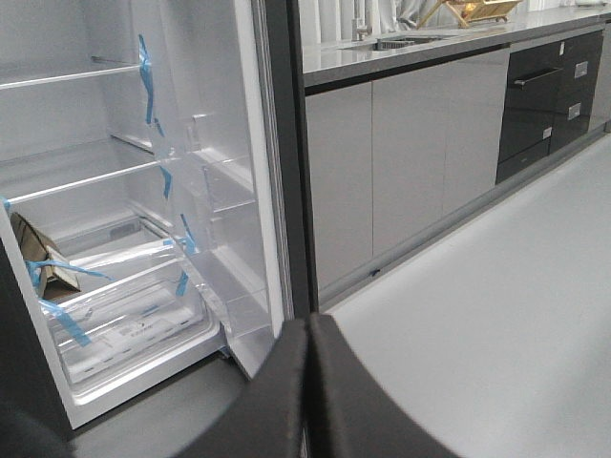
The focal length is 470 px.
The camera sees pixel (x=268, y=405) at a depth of 0.075 metres.
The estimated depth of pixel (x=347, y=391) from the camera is 0.080 metres.
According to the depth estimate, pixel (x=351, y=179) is 1.491 metres from the camera.
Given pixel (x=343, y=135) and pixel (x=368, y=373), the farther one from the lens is pixel (x=343, y=135).
